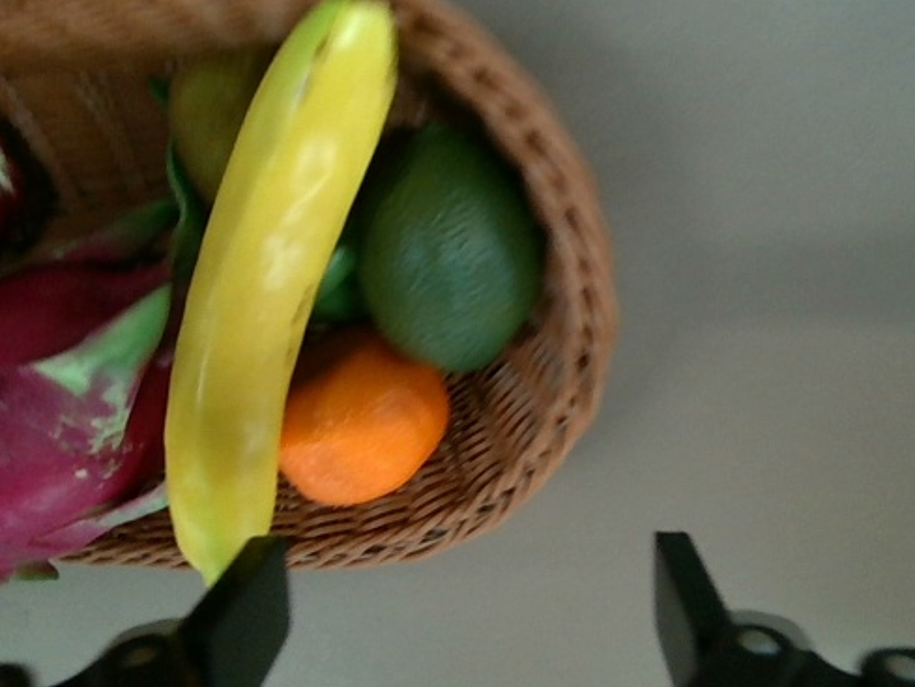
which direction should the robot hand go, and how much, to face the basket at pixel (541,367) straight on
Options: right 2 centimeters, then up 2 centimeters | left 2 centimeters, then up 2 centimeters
right 2 centimeters, then up 2 centimeters

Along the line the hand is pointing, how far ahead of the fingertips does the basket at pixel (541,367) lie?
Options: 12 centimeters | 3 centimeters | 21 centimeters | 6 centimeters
12 centimeters

